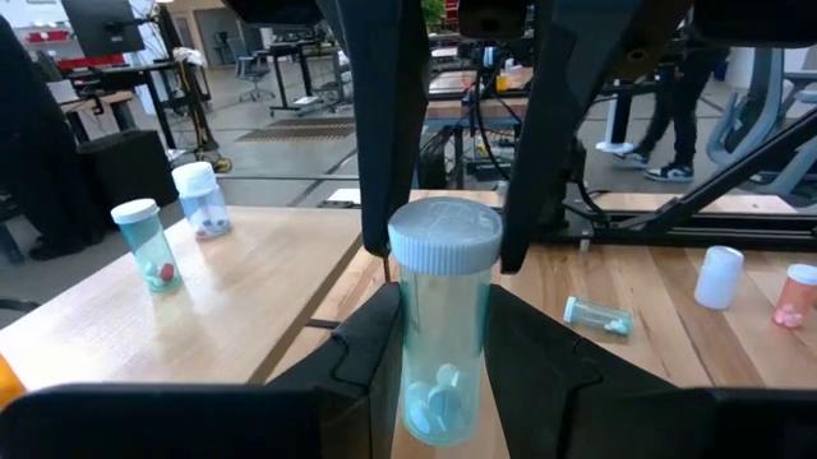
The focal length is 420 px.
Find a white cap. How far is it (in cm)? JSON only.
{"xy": [443, 228], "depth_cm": 9.3}
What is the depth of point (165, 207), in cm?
296.4
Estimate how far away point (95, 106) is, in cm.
317.2
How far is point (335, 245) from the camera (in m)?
0.337
